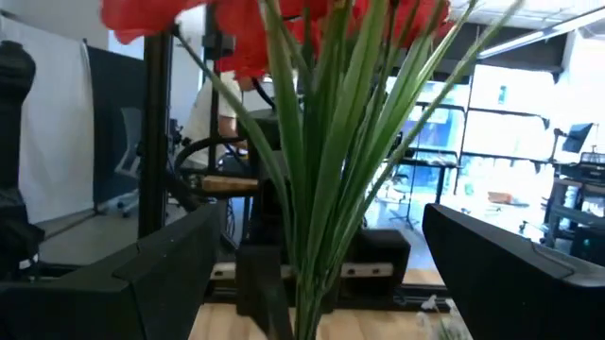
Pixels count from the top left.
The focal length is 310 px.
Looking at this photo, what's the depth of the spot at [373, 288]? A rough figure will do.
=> 0.25 m
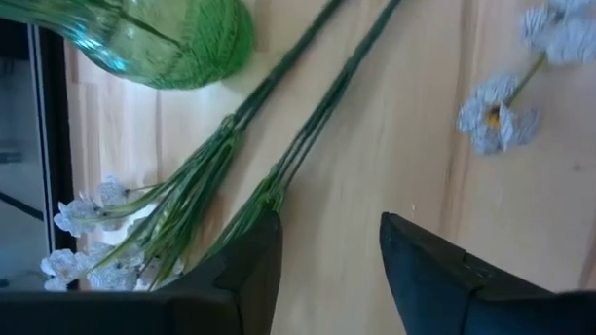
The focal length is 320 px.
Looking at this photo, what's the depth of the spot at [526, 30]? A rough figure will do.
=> 0.13 m
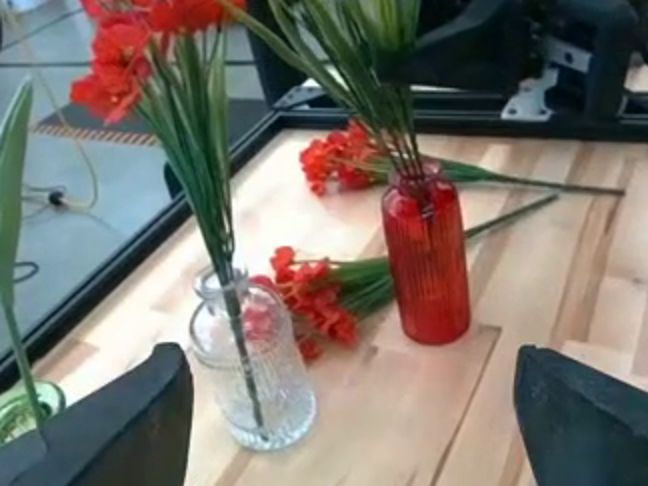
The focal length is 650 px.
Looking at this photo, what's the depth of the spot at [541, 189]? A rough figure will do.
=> 0.61 m
